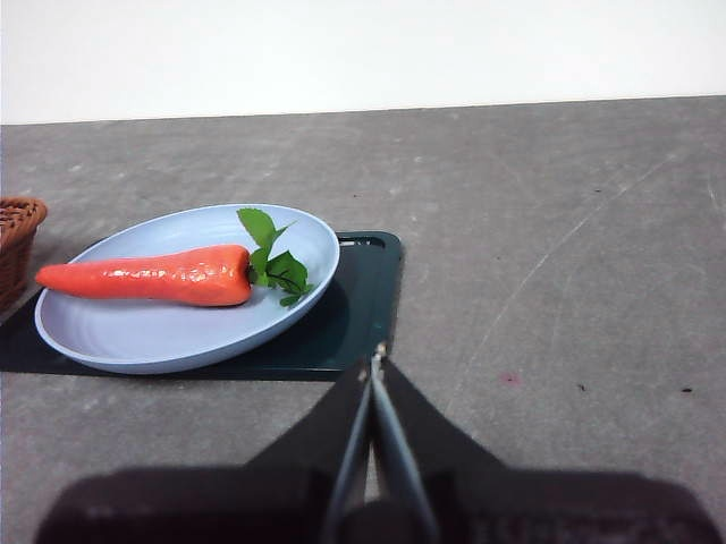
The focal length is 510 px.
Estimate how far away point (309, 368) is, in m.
0.301
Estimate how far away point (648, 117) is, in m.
0.631
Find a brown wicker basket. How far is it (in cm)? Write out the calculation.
Location: (20, 214)
Edges: (23, 197), (23, 290)
Size in pixels = 290 − 197 = 93 px
Real size ≈ 7.3 cm
Distance = focal length × real size / size in pixels = 510 × 7.3 / 93 = 40.0 cm
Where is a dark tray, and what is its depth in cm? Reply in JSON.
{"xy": [342, 331], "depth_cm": 33.0}
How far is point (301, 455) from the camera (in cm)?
8.2
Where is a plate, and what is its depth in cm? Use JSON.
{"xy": [127, 337], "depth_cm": 33.6}
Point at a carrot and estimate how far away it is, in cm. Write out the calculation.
Location: (205, 277)
Edges: (36, 275), (246, 275)
Size in pixels = 246 − 36 = 210 px
Real size ≈ 14.1 cm
Distance = focal length × real size / size in pixels = 510 × 14.1 / 210 = 34.2 cm
